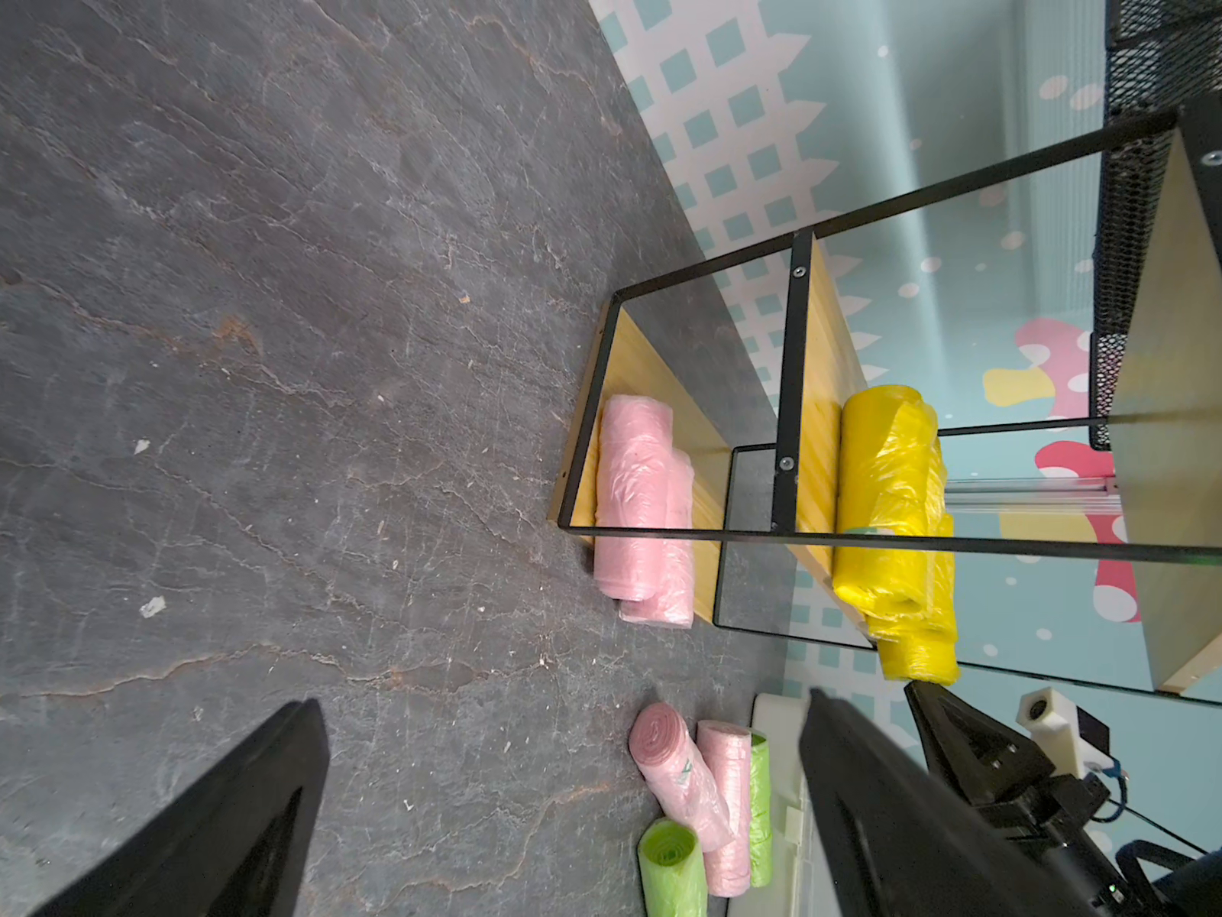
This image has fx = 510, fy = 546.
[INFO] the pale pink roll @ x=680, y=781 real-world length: 139 mm.
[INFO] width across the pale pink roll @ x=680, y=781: 51 mm.
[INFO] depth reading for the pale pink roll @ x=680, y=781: 422 mm.
